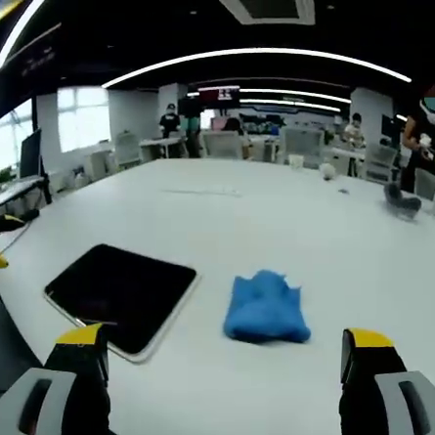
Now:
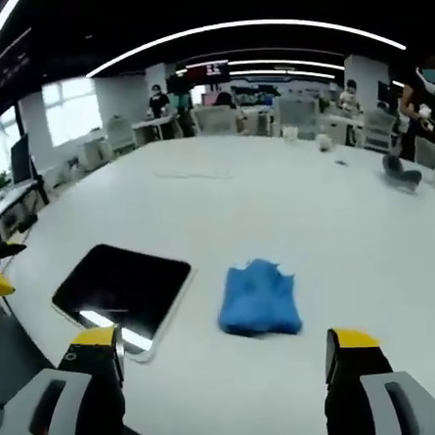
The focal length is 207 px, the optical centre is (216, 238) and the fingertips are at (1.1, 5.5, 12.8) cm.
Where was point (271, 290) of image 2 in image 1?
[279, 298]
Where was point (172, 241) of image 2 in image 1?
[177, 248]
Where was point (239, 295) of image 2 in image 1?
[246, 302]
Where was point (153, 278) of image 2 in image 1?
[156, 280]
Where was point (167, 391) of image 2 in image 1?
[164, 395]
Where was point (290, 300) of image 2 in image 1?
[298, 310]
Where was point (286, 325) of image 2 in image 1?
[295, 332]
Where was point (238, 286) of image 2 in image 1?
[245, 294]
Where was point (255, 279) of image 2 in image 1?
[263, 287]
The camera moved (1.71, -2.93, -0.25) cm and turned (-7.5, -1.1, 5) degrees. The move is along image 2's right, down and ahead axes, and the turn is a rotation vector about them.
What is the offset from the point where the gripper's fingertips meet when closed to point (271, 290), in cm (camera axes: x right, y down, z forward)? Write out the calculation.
In image 1: (279, 298)
Lens distortion: small
With the camera's turn undone = (279, 298) rotated by (7.5, 1.1, -5) degrees = (285, 264)
Parallax in y = 264 − 290 = -26 px
Pixels from centre = 264 − 238 = 26 px
Depth = (focal length × move down − pixels from centre × move ahead) / parallax = (207 × (-2.93) − 26 × (-0.25)) / (-26) = (-606.51 − (-6.5)) / (-26) = -600.01 / (-26) = 23.1 cm
Right of the camera ≈ 6.4 cm
Down from the camera ≈ 6.2 cm
From the fingertips = (right, down, depth) − fingertips = (6.4, 6.2, 23.1) − (1.1, 5.5, 12.8) = (5.3, 0.7, 10.3) cm
Would closing now pinch that exact spot? no
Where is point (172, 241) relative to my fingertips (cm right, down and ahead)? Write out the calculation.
In image 1: (177, 248)
Lens distortion: small
With the camera's turn undone = (177, 248) rotated by (7.5, 1.1, -5) degrees = (181, 224)
Parallax in y = 224 − 241 = -17 px
Pixels from centre = 224 − 238 = -14 px
Depth = (focal length × move down − pixels from centre × move ahead) / parallax = (207 × (-2.93) − (-14) × (-0.25)) / (-17) = (-606.51 − 3.5) / (-17) = -610.01 / (-17) = 35.9 cm
Right of the camera ≈ -7.8 cm
Down from the camera ≈ 0.7 cm
From the fingertips = (right, down, depth) − fingertips = (-7.8, 0.7, 35.9) − (1.1, 5.5, 12.8) = (-8.9, -4.8, 23.1) cm
Would closing now pinch that exact spot? no
